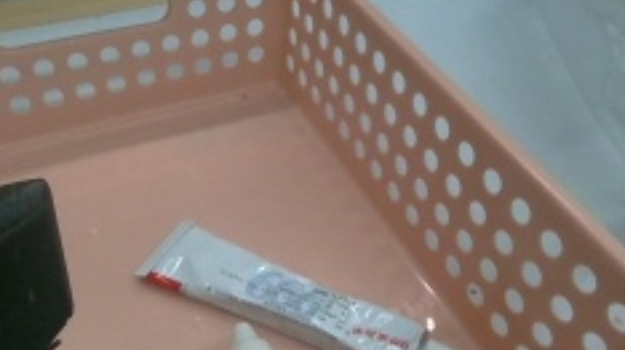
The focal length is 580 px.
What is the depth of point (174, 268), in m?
0.235
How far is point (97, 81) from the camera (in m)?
0.280
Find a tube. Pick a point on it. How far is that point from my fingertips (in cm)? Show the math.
Where the fingertips would meet: pixel (351, 210), depth: about 10.8 cm
Tube: pixel (295, 308), depth: about 22.0 cm
Ahead = object depth - fingertip depth = 22.0 - 10.8 = 11.2 cm
Right of the fingertips: about -1.6 cm
Down from the fingertips: about 3.2 cm
Straight-line distance = sqrt(ahead^2 + right^2 + down^2) = sqrt(11.2^2 + (-1.6)^2 + 3.2^2) = 11.8 cm
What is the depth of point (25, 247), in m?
0.073
